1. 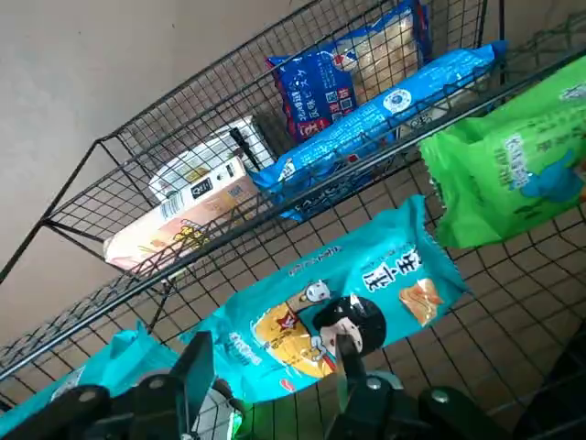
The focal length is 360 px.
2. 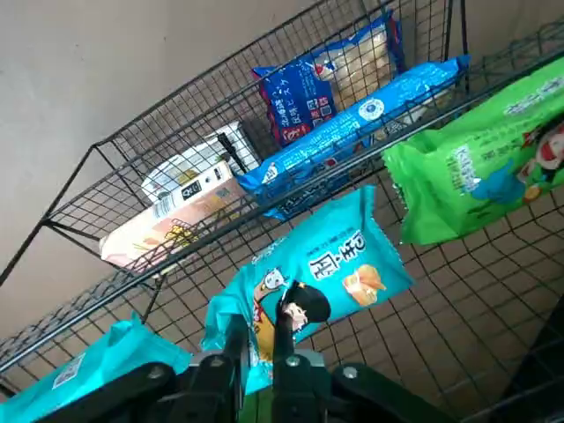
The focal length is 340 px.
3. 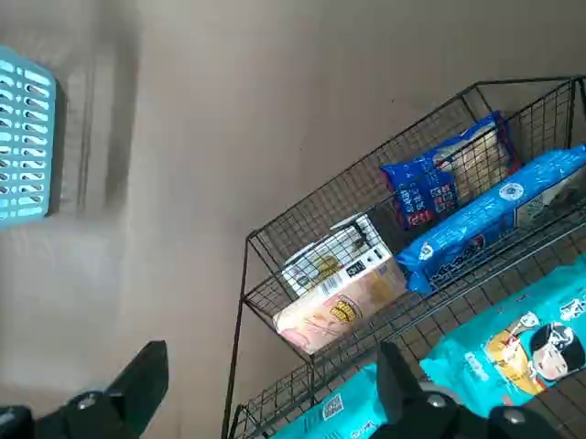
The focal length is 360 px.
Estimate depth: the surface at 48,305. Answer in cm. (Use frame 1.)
58.4 centimetres

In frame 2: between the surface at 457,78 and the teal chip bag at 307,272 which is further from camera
The surface at 457,78

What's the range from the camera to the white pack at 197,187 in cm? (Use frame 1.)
31.9 centimetres

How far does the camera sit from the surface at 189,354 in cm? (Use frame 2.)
20.2 centimetres

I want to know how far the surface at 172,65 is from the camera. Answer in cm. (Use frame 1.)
45.4 centimetres

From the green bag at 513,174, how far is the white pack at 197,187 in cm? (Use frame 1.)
25.6 centimetres

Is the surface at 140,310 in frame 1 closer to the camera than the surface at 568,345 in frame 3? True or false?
False

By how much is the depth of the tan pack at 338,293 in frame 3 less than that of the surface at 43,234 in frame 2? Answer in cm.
15.0 centimetres

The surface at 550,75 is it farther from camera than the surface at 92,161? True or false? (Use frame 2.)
False

